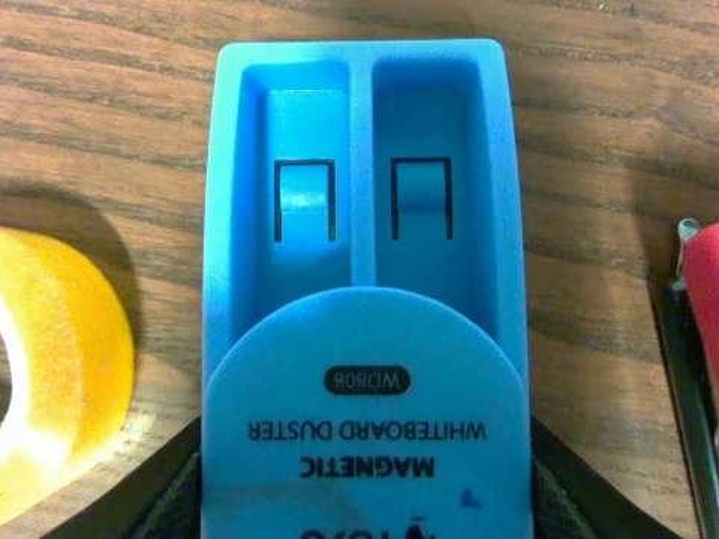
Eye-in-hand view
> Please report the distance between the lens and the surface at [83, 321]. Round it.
0.09 metres
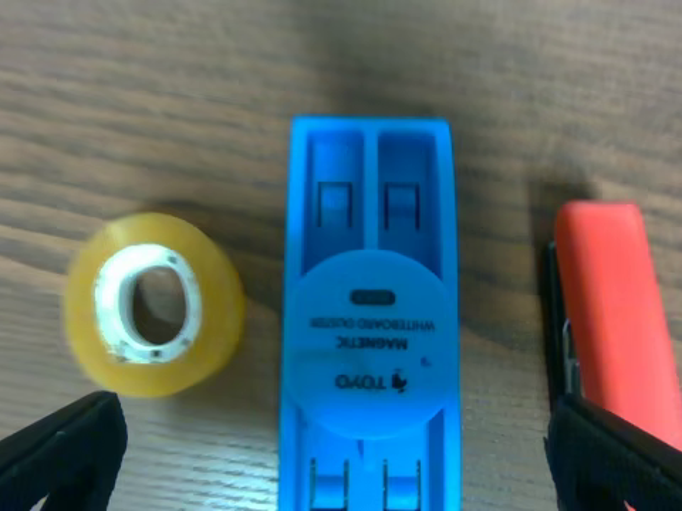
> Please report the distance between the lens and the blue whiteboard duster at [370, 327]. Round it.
0.13 metres
